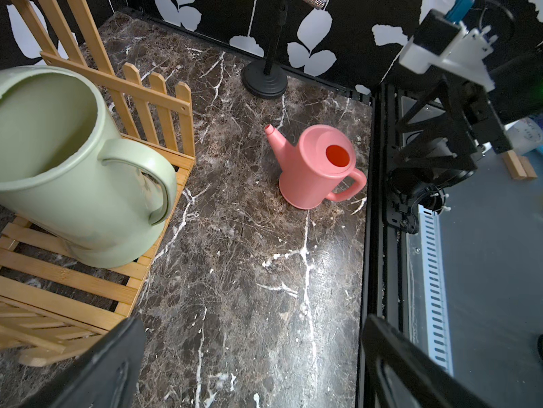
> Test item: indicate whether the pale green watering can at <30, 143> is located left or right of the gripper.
Left
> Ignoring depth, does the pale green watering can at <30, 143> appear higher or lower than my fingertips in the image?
Higher
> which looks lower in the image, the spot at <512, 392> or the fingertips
The spot at <512, 392>
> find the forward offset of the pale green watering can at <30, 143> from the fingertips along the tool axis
Approximately 14.6 cm
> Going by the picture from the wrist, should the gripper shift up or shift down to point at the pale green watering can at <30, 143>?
Up
